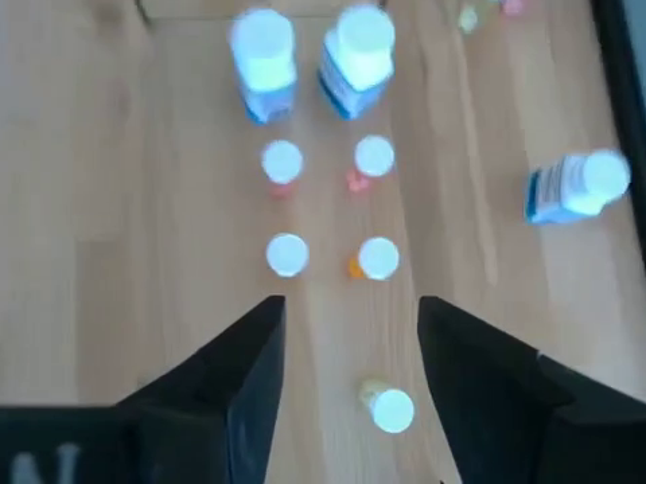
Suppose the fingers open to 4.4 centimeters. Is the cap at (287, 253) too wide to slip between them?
no
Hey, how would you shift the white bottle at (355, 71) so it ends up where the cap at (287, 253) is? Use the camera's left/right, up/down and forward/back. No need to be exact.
5 centimeters left, 13 centimeters down and 2 centimeters back
